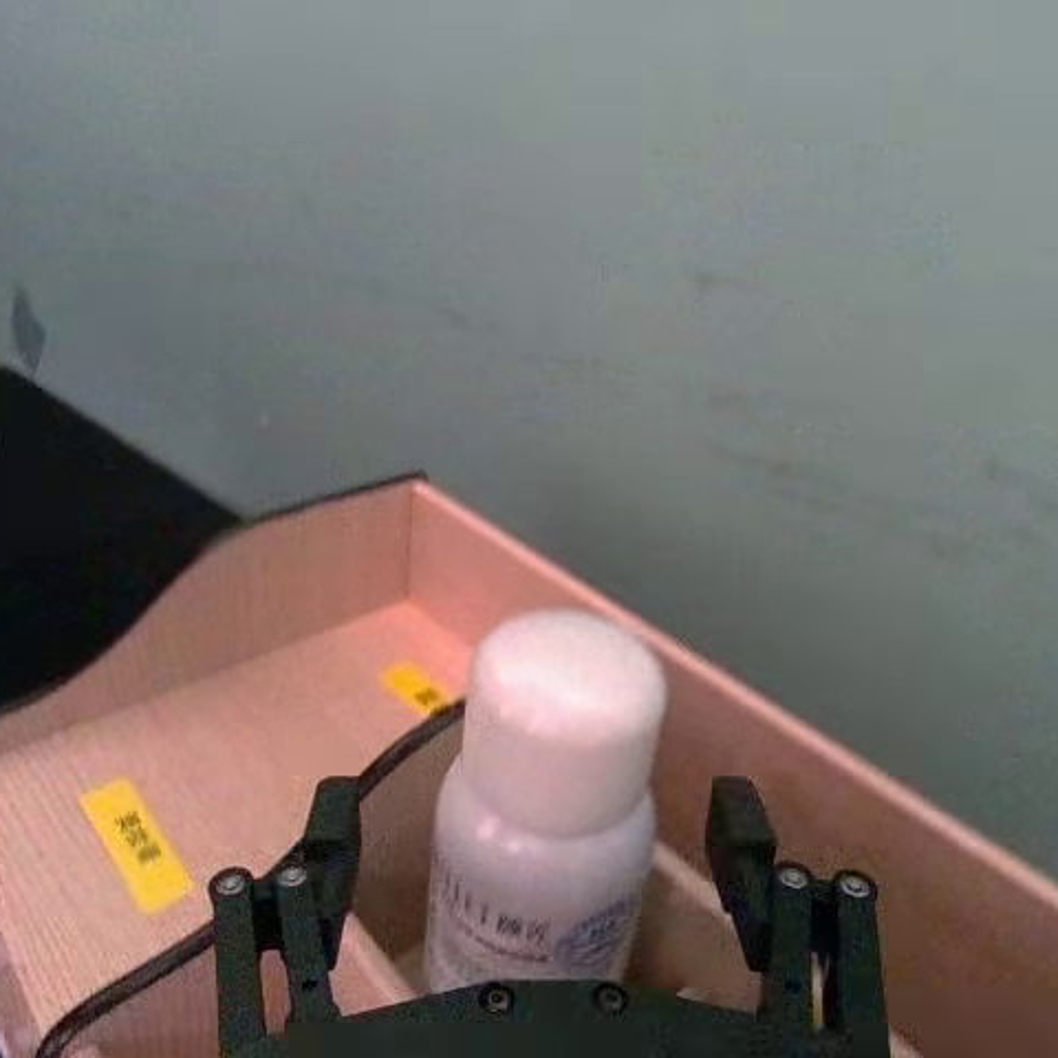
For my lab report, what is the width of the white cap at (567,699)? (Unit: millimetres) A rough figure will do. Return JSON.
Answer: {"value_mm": 33}
